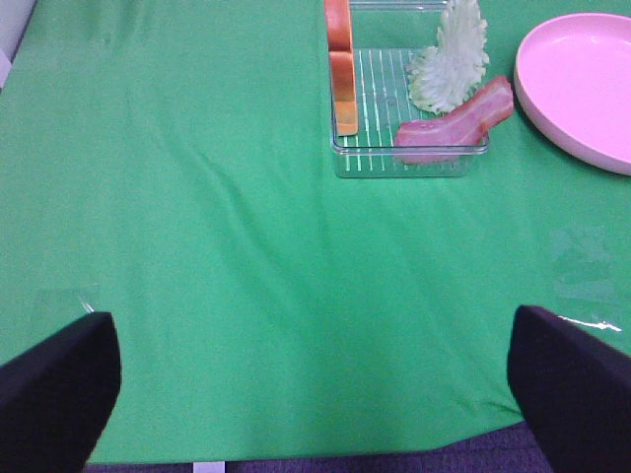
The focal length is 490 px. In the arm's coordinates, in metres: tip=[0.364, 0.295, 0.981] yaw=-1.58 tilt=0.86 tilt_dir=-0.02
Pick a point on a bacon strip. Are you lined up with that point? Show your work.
Bacon strip: pixel (463, 127)
Where the gripper would land if it went straight down: (300, 431)
Gap right in the image ≈ 0.143 m
Gap up in the image ≈ 0.251 m
Image right, in the arm's axes = (cos(yaw), sin(yaw)) = (cos(-1.58), sin(-1.58)) = (-0.009, -1.000)
Image up, in the arm's axes = (-sin(yaw), cos(yaw)) = (1.000, -0.009)
Move = gap right × image right + gap up × image up = 0.143 × (-0.009, -1.000) + 0.251 × (1.000, -0.009) = (0.250, -0.145) m
Goal = tip + move = (0.364, 0.295) + (0.250, -0.145) = (0.614, 0.150) m
Distance to move = √(0.250² + (-0.145)²) = 0.289 m
Lined up (within 0.02 m)? 0.289 ≥ 0.02, so no
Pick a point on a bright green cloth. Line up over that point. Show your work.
Bright green cloth: pixel (306, 310)
Where the gripper would land if it went straight down: (300, 431)
Gap right in the image ≈ 0.002 m
Gap up in the image ≈ 0.087 m
Image right, in the arm's axes = (cos(yaw), sin(yaw)) = (cos(-1.58), sin(-1.58)) = (-0.009, -1.000)
Image up, in the arm's axes = (-sin(yaw), cos(yaw)) = (1.000, -0.009)
Move = gap right × image right + gap up × image up = 0.002 × (-0.009, -1.000) + 0.087 × (1.000, -0.009) = (0.087, -0.003) m
Goal = tip + move = (0.364, 0.295) + (0.087, -0.003) = (0.451, 0.292) m
Distance to move = √(0.087² + (-0.003)²) = 0.087 m
Lined up before moving (within 0.02 m)? 0.087 ≥ 0.02, so no
